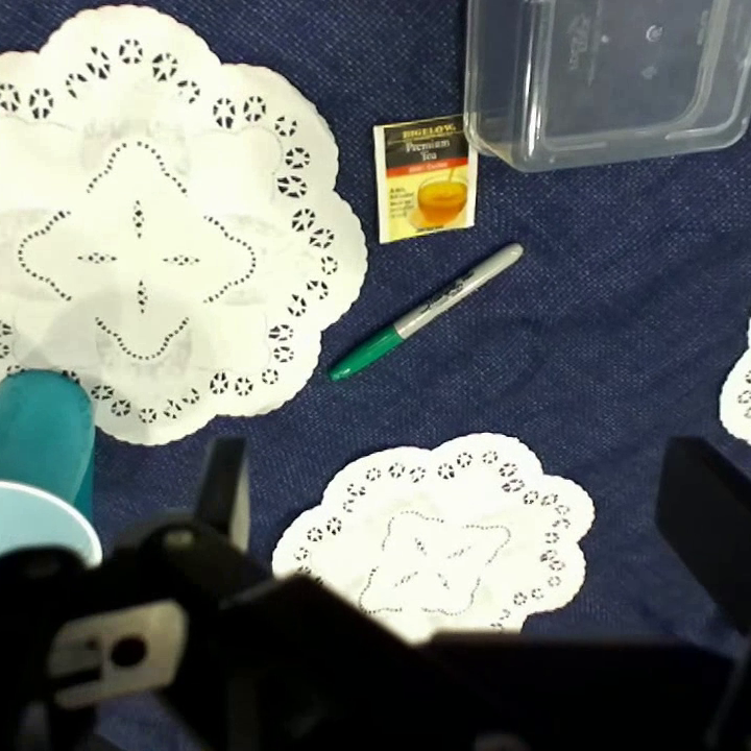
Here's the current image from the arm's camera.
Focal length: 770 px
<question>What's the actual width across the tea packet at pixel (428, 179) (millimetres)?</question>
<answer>Just about 56 millimetres.</answer>
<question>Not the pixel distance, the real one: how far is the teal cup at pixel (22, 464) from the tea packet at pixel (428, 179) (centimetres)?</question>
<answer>That's roughly 25.4 centimetres.</answer>
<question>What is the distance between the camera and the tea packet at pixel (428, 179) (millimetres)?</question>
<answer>411 millimetres or so.</answer>
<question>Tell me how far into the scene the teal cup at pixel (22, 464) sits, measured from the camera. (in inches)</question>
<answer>The camera is 14.5 inches from the teal cup at pixel (22, 464).</answer>
